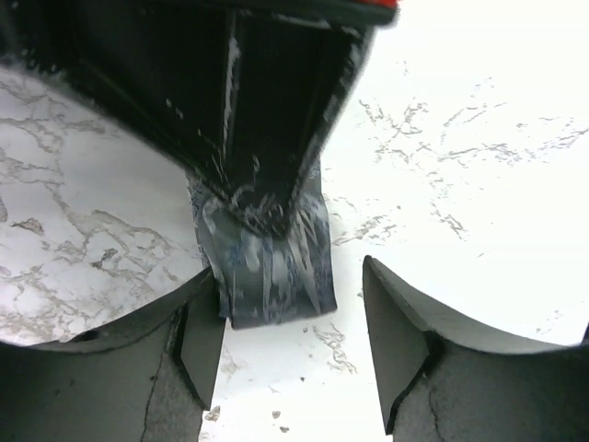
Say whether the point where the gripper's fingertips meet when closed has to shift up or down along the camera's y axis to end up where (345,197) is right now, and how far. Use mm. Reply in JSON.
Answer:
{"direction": "up", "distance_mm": 30}

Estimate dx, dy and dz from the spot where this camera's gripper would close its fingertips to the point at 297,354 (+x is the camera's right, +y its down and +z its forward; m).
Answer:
(0.001, 0.050, 0.037)

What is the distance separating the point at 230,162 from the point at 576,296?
0.692 ft

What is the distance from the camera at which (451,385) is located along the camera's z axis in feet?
0.218

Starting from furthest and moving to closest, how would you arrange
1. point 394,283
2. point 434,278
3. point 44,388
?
point 434,278
point 394,283
point 44,388

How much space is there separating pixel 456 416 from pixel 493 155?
0.134 metres

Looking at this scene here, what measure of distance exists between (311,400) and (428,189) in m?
0.129

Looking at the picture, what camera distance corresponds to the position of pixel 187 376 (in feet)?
0.304

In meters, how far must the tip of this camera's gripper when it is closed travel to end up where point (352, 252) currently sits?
0.035

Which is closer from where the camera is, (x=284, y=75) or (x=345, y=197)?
(x=284, y=75)

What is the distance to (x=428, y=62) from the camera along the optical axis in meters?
0.147

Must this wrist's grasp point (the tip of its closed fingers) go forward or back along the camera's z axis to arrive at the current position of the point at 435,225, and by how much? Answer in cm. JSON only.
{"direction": "forward", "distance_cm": 2.4}

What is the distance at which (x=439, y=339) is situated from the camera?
7.3cm

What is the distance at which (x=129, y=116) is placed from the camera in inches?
3.32

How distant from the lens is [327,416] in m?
0.204

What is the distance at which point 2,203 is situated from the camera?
0.142 metres

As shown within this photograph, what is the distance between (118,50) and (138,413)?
7.2 cm

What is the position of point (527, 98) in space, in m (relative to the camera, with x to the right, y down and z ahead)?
(0.101, -0.055, 0.159)

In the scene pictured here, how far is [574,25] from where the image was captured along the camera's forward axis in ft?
0.496

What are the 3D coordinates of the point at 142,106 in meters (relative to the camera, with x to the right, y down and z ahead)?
(-0.038, -0.028, 0.086)

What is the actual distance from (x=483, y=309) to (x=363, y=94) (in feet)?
0.437

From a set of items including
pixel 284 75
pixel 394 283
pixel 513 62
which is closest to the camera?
pixel 284 75

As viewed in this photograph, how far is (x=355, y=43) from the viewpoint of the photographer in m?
0.064

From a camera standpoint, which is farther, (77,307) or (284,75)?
(77,307)

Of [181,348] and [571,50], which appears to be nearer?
[181,348]

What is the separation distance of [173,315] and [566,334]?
9.01 inches

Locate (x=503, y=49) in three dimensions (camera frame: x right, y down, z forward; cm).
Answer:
(8.6, -7.3, 15.0)
